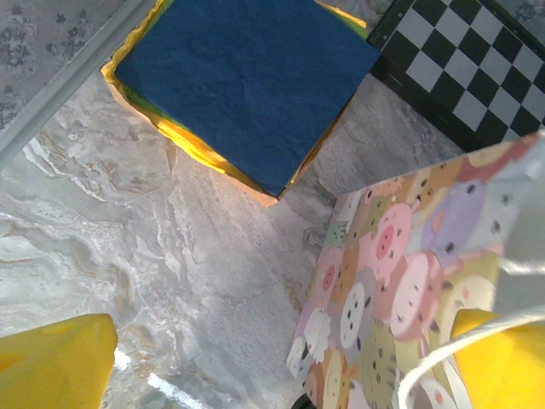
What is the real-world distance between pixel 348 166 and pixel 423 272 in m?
0.244

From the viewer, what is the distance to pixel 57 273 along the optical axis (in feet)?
1.108

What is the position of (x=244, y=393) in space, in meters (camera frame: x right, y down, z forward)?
(-0.035, 0.210, 0.370)

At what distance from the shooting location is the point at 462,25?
0.436 metres

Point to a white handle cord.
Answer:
(477, 336)

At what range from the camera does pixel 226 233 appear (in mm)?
381

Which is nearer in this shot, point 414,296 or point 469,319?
point 469,319

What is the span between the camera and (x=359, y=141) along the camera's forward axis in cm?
43.1

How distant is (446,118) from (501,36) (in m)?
0.146

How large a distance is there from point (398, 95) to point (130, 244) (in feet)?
1.258

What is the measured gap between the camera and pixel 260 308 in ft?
1.255

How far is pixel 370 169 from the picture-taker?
1.414 feet

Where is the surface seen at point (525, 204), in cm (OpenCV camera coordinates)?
(11.2, 0.0, 14.8)

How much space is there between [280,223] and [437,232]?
21.8 cm

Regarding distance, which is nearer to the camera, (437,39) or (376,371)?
(376,371)

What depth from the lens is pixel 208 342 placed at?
1.200 ft

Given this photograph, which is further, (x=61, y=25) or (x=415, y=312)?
(x=61, y=25)

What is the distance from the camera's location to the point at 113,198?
35.7 centimetres
